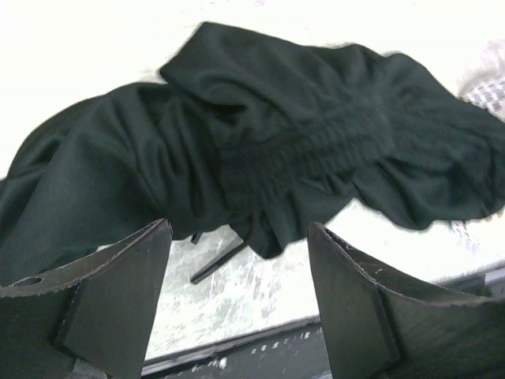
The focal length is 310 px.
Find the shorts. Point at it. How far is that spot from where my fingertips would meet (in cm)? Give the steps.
Where the fingertips would meet: pixel (239, 228), depth ≈ 14.9 cm
Shorts: pixel (299, 142), depth ≈ 18.8 cm
Forward = object depth − fingertip depth = 18.8 − 14.9 = 3.9 cm
Right of the fingertips ≈ 3.5 cm
Down from the fingertips ≈ -4.7 cm
Distance = √(forward² + right² + down²) = √(3.9² + 3.5² + (-4.7)²) = 7.0 cm
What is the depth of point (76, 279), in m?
0.077
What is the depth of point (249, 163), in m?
0.186
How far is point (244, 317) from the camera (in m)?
0.301
